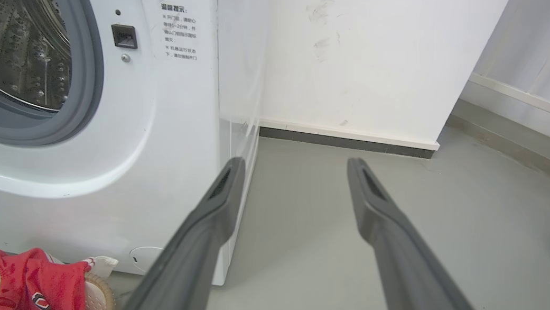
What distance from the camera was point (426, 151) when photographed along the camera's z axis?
99.2 cm

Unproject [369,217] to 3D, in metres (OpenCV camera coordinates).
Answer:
(0.031, 0.021, 0.085)

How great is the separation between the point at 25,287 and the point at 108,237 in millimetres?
123

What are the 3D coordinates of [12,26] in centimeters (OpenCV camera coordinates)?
(-57.8, -28.3, 57.5)

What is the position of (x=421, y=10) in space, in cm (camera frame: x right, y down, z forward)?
(43.5, -42.9, 72.9)

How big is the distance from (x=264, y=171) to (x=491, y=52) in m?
1.315

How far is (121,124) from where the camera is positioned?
33.9 cm

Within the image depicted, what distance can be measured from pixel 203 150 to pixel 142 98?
92 millimetres

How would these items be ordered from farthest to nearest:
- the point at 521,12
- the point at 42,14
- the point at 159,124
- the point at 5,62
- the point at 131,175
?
the point at 521,12
the point at 42,14
the point at 5,62
the point at 131,175
the point at 159,124

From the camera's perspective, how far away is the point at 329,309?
535mm

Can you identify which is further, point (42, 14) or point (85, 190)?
point (42, 14)

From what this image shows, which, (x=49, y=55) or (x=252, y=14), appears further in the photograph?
(x=49, y=55)

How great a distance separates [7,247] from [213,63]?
59.9 centimetres

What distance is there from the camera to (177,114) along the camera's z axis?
0.299m

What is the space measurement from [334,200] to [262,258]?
0.947ft

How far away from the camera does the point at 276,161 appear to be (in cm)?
91.4

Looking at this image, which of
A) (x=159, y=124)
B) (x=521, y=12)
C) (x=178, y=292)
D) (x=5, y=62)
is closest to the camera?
(x=178, y=292)

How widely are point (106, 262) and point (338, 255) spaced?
1.581 feet

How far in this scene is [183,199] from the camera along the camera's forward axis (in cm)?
38.5

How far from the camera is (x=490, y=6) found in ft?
2.289

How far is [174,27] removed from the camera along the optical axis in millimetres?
243

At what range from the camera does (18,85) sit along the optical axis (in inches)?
22.23

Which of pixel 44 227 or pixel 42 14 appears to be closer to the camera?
pixel 44 227
